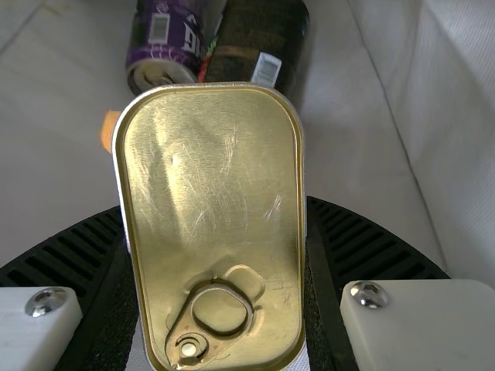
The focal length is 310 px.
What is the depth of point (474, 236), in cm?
20.8
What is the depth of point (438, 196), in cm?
21.8
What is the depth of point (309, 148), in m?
0.23
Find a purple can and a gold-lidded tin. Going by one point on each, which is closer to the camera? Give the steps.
Purple can: at (167, 38), depth ≈ 20.6 cm
Gold-lidded tin: at (209, 160), depth ≈ 8.8 cm
Comparison: 8.8 < 20.6
Closer: gold-lidded tin
